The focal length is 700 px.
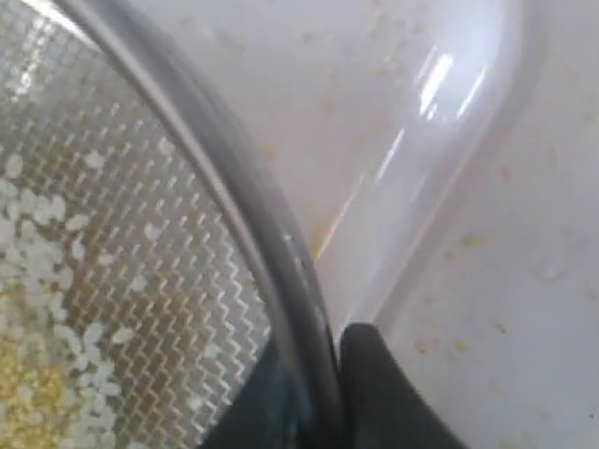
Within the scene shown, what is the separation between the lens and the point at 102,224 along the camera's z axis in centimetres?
13.7

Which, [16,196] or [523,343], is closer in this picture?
[16,196]

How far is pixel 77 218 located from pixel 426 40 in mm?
81

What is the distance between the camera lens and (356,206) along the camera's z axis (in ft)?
0.518

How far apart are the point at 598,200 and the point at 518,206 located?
1.7cm

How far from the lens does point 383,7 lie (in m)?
0.147

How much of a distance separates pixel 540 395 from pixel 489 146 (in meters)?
0.061

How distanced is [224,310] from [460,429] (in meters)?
0.073

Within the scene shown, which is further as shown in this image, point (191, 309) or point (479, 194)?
point (479, 194)

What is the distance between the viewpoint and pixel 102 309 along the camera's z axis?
0.458 feet

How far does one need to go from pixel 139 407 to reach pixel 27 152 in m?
0.054

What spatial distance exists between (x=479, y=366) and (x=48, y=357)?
0.096 metres

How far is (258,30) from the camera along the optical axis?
0.151 m

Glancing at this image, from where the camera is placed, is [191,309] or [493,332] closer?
[191,309]

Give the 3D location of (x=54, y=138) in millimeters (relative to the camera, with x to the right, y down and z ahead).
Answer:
(-47, -17, 135)

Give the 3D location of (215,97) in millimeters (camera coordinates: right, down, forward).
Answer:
(-19, -28, 154)

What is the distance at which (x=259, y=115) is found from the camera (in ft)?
0.509

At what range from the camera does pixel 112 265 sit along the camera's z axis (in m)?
0.138

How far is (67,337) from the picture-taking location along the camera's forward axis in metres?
0.141

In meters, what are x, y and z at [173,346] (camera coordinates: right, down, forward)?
(-0.025, 0.024, 0.138)

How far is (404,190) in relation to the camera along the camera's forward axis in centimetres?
15.6
